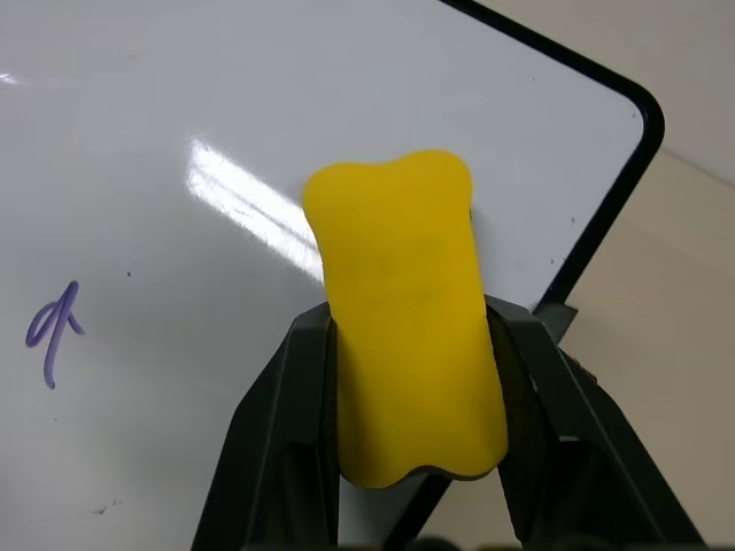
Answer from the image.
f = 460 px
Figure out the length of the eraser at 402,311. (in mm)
63 millimetres

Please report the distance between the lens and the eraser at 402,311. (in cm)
8.8 centimetres

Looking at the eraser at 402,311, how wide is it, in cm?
2.9 centimetres

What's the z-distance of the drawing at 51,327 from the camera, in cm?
11.8 centimetres

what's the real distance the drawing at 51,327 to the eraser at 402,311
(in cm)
9.5 centimetres

